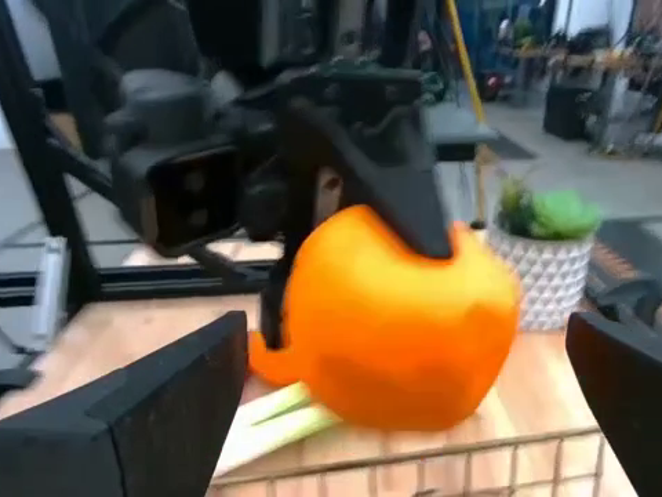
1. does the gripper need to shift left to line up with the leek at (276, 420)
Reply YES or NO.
YES
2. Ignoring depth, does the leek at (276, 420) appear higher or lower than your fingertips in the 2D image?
lower
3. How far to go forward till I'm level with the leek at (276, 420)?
0.229 m
